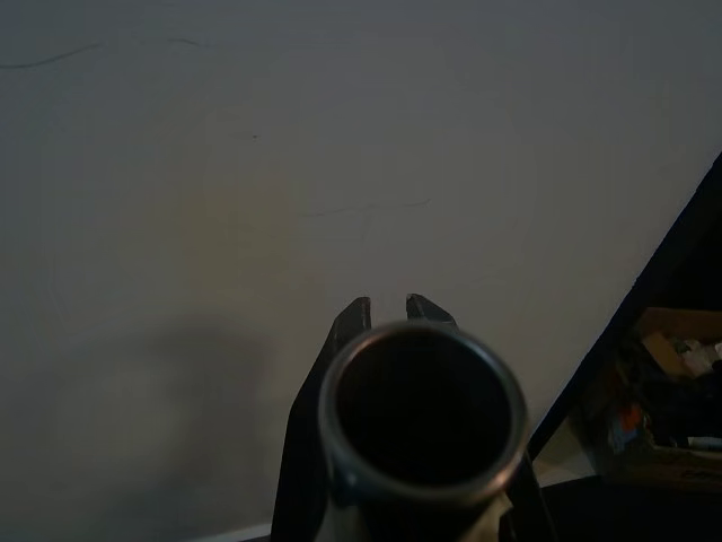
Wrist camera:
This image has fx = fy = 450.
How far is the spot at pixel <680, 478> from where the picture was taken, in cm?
79.0 centimeters.
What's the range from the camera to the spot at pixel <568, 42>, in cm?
26.0 centimeters.
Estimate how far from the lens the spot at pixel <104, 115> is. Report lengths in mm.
244 millimeters.
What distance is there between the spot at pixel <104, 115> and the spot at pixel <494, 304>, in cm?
34.1 centimeters.
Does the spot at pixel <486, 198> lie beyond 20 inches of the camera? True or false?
False.
